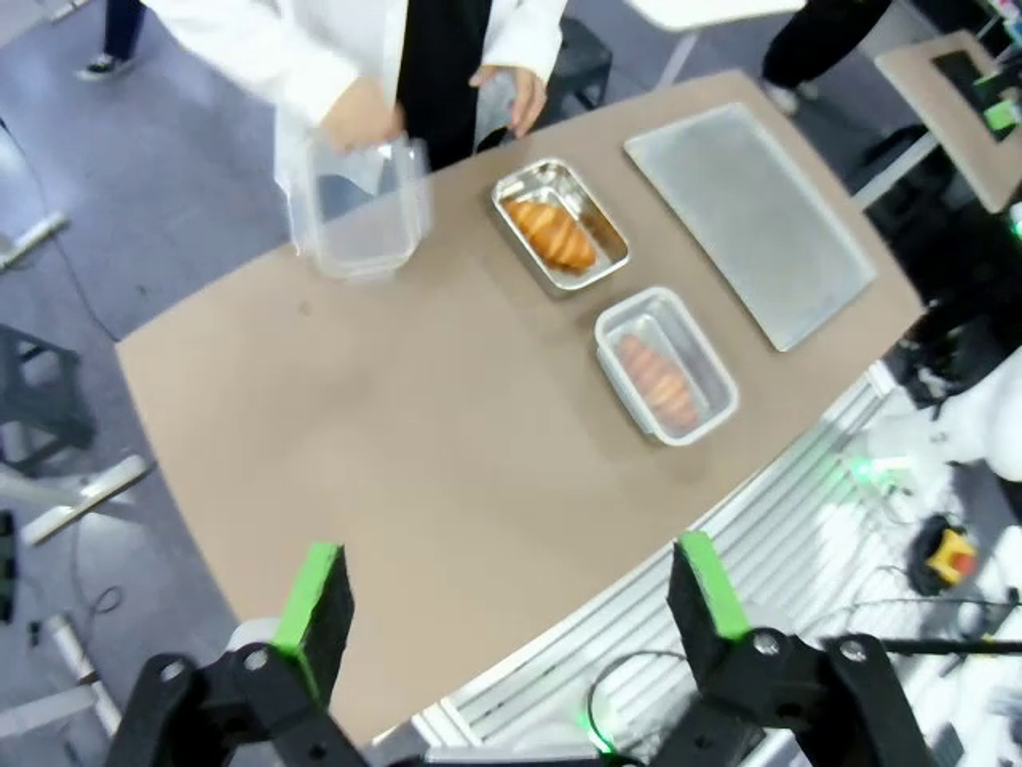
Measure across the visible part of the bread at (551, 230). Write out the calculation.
Actual span ≈ 6.8 cm
Endpoints: (531, 246), (571, 216)
Span in pixels = √((571 - 531)² + (246 - 216)²) = 50 px
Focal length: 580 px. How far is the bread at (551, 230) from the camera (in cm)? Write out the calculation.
Distance = focal length · actual span / span in pixels = 580 · 6.8 / 50 = 78.9 cm
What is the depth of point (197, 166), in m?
1.715
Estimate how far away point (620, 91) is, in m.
2.058
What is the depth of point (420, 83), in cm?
68.4
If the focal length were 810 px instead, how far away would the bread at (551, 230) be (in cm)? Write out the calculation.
Distance = focal length · actual span / span in pixels = 810 · 6.8 / 50 = 110.2 cm
